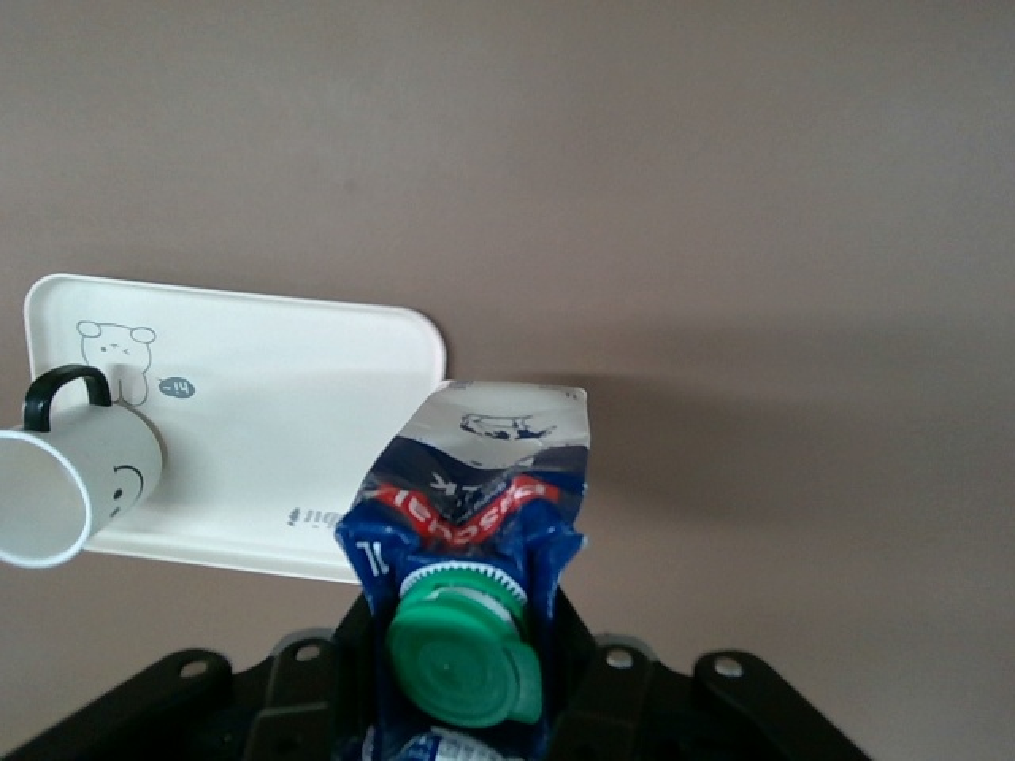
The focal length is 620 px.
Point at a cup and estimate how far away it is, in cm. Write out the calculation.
Pixel: (75, 468)
Endpoints: (22, 427), (103, 527)
Span in the image = √((103 - 22)² + (527 - 427)²) = 129 px
Physical span ≈ 8.3 cm
Distance from the camera = focal length · physical span / span in the image = 620 · 8.3 / 129 = 39.9 cm
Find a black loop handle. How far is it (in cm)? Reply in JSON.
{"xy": [40, 395], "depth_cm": 40.1}
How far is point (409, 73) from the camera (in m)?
0.39
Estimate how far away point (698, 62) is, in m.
0.38
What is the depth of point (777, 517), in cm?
45.8
